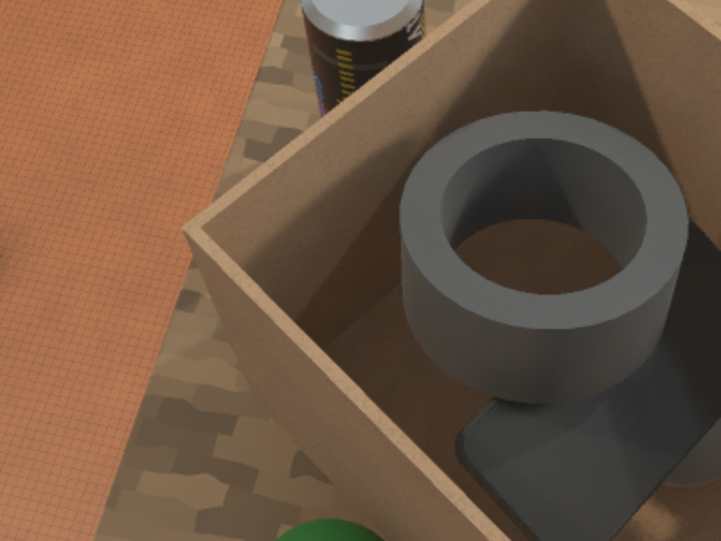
### Of point (x=400, y=487) and point (x=356, y=15), which one is farther from the camera?
Point (x=356, y=15)

### I'm trying to figure out if point (x=240, y=525) or the phone at (x=628, y=425) is closer to the camera. Which?
The phone at (x=628, y=425)

### From where this photo was taken, how far away is point (x=153, y=239)? A rough figure will do.
1337 millimetres

### Let me check the distance from point (x=400, y=487) to the phone at (x=628, y=425). A rough figure will do.
100 millimetres

### What's the range from the camera to point (x=493, y=47)? A rough figure will do.
490 millimetres

